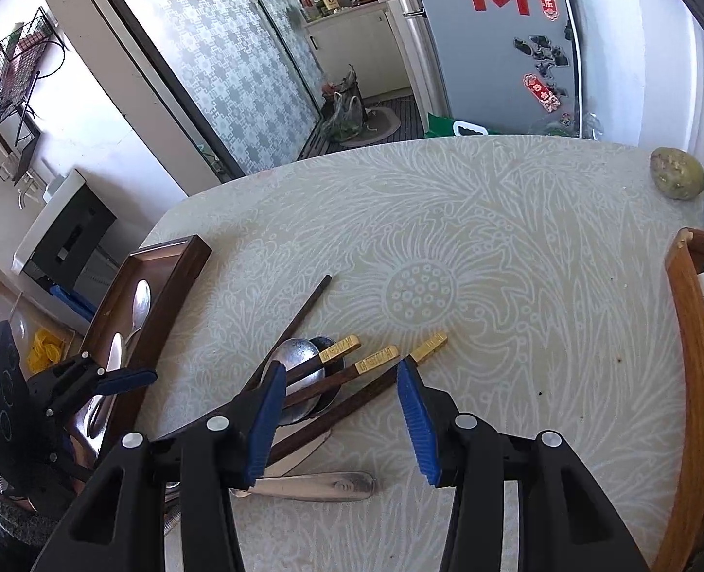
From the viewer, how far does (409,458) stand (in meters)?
0.13

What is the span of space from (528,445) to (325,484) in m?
0.10

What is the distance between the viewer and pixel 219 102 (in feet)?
2.71

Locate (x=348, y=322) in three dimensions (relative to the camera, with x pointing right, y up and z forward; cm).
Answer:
(-0.2, -2.3, 18.9)

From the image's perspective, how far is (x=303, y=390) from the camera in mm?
150

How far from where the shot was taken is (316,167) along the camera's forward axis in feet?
1.07

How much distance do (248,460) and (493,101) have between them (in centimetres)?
80.4

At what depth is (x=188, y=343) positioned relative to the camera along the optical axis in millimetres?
233

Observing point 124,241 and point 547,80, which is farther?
point 124,241

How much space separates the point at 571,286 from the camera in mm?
145

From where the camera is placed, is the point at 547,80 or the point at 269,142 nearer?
the point at 547,80

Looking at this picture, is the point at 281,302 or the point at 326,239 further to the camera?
the point at 326,239

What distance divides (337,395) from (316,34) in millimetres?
2086

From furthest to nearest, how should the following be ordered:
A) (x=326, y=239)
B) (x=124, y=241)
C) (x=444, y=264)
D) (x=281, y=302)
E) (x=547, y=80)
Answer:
1. (x=124, y=241)
2. (x=547, y=80)
3. (x=326, y=239)
4. (x=281, y=302)
5. (x=444, y=264)

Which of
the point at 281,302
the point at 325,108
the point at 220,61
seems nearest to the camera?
the point at 281,302

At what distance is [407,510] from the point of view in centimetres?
11.3

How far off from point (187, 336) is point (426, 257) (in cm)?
21.4

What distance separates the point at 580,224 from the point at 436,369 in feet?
0.49

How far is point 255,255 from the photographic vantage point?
26.7 centimetres

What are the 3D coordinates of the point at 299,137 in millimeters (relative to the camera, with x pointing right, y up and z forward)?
(-258, 752, 1359)

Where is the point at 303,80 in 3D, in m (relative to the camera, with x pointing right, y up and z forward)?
(-0.267, 1.184, 1.409)

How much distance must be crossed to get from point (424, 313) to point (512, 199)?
0.12 meters

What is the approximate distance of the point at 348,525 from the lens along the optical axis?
0.12 meters
